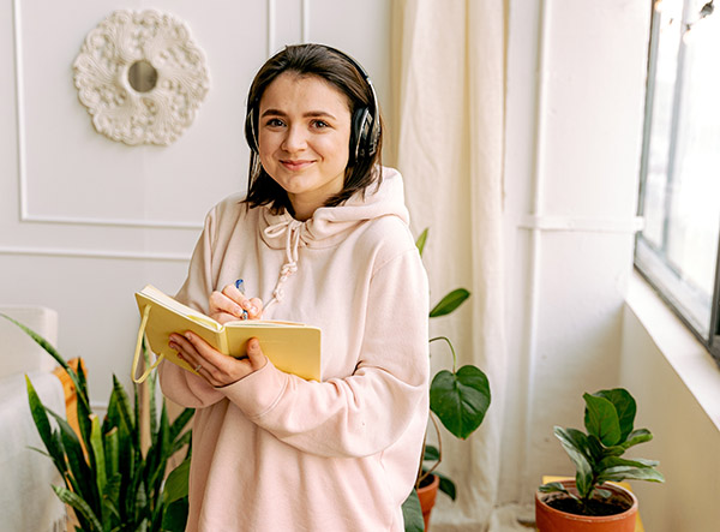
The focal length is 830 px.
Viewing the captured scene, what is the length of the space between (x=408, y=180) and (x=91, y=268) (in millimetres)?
1315

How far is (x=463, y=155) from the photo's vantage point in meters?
2.90

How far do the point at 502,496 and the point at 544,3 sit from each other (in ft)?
5.72

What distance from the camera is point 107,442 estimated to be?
229 centimetres

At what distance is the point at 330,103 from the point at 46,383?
4.87 ft

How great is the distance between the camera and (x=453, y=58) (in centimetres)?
281

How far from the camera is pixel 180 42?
306 cm

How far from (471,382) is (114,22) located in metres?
1.87

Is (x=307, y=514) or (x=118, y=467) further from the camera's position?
(x=118, y=467)

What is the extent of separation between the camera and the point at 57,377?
245cm

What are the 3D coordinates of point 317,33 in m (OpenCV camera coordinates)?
(-0.15, -0.84, 3.00)

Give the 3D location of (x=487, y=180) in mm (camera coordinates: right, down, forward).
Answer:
(430, -287, 2783)

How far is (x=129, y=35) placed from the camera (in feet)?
10.0

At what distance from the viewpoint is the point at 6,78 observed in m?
3.17

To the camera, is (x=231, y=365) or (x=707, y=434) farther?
(x=707, y=434)

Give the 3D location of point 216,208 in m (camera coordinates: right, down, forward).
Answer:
(-0.26, -0.10, 1.49)

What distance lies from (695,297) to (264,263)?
1.59 metres

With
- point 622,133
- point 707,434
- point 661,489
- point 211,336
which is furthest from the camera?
point 622,133

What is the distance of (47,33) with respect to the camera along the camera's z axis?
312cm

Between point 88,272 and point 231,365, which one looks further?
point 88,272

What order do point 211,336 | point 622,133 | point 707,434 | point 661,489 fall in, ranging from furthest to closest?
1. point 622,133
2. point 661,489
3. point 707,434
4. point 211,336

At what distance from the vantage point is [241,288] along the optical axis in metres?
1.37

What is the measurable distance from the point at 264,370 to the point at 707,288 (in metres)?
1.55
